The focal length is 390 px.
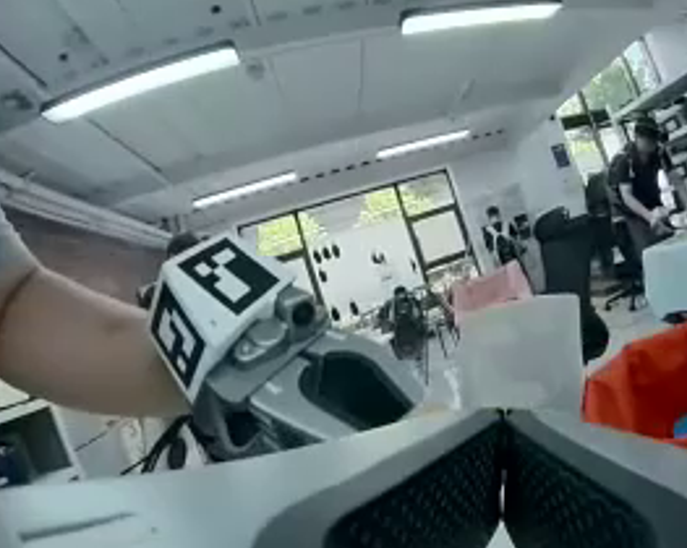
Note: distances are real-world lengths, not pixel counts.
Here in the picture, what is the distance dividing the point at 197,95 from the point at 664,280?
3813 millimetres

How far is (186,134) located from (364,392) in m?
4.078

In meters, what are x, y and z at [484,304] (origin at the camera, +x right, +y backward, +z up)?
(1.129, -3.136, -0.270)

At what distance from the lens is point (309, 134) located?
4424 millimetres

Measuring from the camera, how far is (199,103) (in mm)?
3326

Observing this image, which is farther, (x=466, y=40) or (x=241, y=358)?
(x=466, y=40)

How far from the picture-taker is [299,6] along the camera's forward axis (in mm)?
2362

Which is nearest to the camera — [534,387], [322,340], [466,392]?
[322,340]

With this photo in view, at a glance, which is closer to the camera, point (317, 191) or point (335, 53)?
point (335, 53)

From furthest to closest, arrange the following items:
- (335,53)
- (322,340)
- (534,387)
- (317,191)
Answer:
(317,191), (335,53), (534,387), (322,340)

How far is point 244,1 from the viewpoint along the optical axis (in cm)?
222.4

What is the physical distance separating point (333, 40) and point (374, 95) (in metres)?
1.451

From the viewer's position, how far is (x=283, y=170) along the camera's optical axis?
16.534 ft

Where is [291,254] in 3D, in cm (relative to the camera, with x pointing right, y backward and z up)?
(-67.3, -536.6, 24.4)

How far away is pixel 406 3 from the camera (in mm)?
2424

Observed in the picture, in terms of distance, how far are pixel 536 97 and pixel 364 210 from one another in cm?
257.5

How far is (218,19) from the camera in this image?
2.360 m

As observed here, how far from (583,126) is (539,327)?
442.4 cm

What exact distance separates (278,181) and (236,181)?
667 mm

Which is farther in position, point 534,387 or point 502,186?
point 502,186

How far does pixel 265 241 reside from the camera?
544.3 centimetres

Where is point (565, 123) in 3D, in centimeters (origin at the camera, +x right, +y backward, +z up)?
(265.2, -411.3, 187.4)

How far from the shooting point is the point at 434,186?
4.837 m
